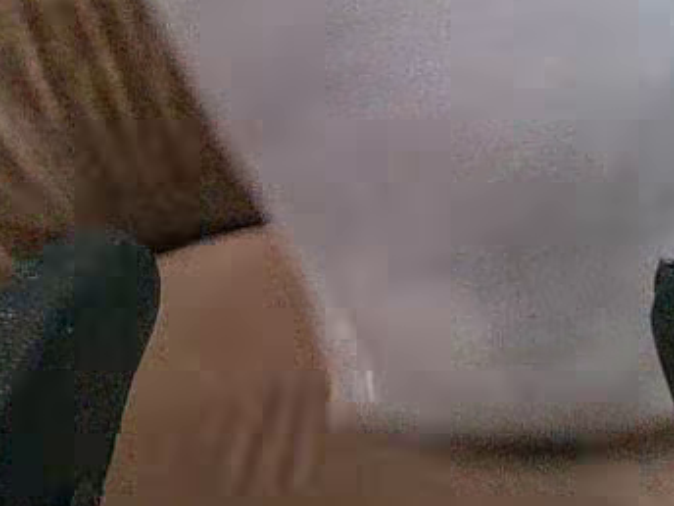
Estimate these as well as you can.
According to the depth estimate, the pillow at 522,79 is 30.1 cm from the camera.
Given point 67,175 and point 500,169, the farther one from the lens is point 67,175.
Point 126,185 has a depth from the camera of 66.6 cm.
